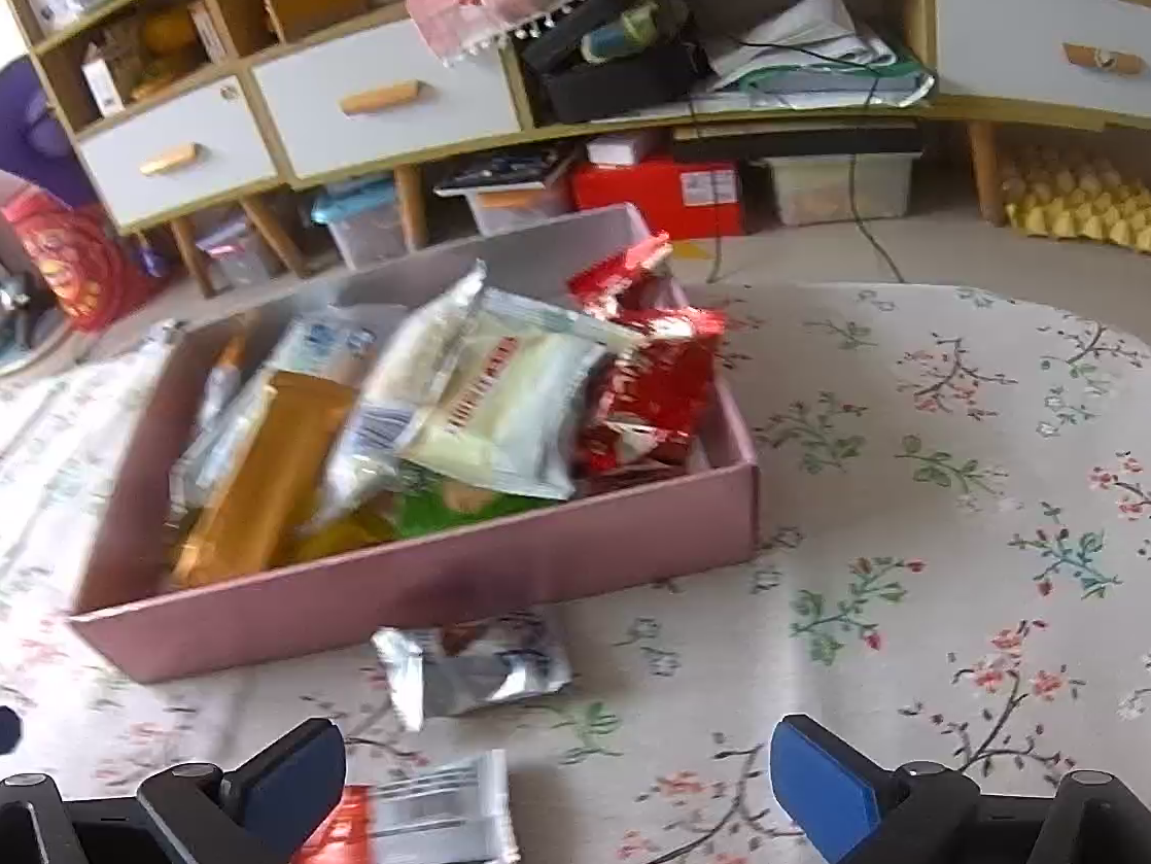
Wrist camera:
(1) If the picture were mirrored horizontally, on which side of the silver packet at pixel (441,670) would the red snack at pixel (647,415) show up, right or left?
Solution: Left
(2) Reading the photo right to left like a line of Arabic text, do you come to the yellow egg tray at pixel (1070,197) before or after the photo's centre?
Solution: Before
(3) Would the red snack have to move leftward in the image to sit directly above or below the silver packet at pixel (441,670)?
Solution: Yes
